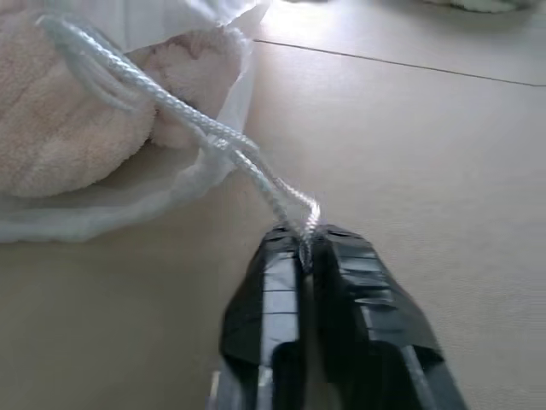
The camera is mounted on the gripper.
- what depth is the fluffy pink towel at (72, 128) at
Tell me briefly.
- About 102 millimetres.
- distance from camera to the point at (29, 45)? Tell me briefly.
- About 88 millimetres.
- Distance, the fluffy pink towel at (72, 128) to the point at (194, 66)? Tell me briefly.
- Straight line: 47 millimetres.
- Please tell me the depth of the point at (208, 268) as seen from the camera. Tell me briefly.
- Depth: 96 millimetres.
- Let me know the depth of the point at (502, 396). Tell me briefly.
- About 78 millimetres.
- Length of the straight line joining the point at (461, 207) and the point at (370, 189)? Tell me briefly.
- Best guess: 32 millimetres.
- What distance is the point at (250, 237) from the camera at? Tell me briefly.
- Maybe 104 millimetres.
